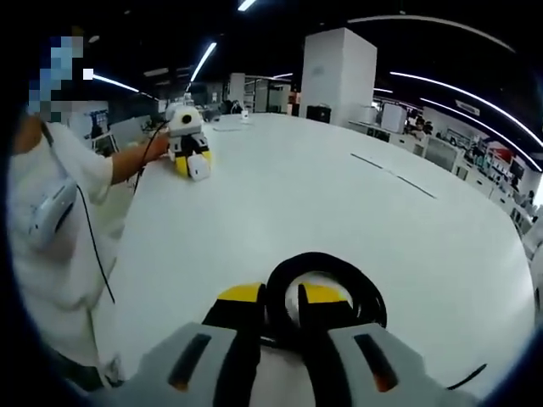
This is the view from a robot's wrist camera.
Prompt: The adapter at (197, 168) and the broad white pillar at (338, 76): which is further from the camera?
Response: broad white pillar

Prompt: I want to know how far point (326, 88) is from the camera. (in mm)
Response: 2552

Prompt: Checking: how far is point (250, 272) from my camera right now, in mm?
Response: 150

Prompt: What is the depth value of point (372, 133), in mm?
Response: 2430

